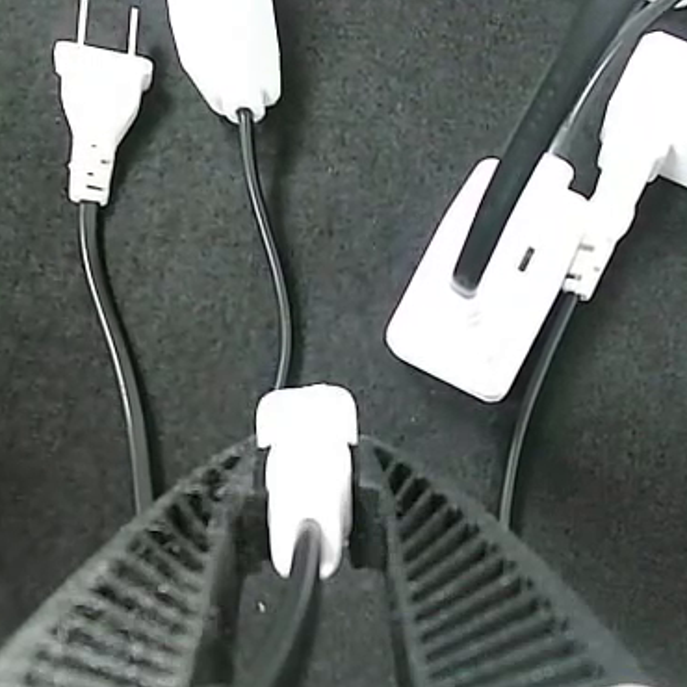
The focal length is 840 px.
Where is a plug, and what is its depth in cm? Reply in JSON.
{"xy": [305, 433], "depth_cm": 13.2}
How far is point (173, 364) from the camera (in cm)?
20.6
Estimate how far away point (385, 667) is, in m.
0.184
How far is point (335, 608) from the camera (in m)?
0.185
